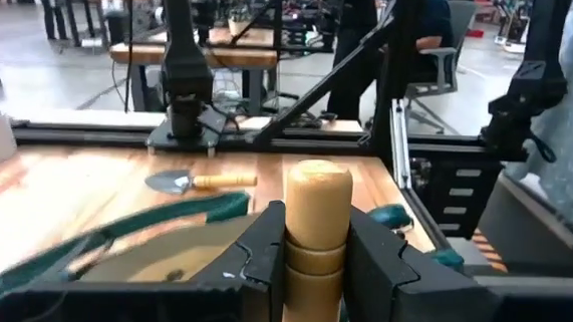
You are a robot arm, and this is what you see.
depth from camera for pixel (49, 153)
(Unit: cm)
approximately 55 centimetres
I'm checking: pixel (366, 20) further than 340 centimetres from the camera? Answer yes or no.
no
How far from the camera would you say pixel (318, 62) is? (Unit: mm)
approximately 3794 millimetres
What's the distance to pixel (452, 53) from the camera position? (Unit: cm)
approximately 260 centimetres
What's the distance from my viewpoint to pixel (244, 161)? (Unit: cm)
approximately 57 centimetres
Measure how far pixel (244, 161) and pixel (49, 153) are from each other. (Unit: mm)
approximately 341 millimetres
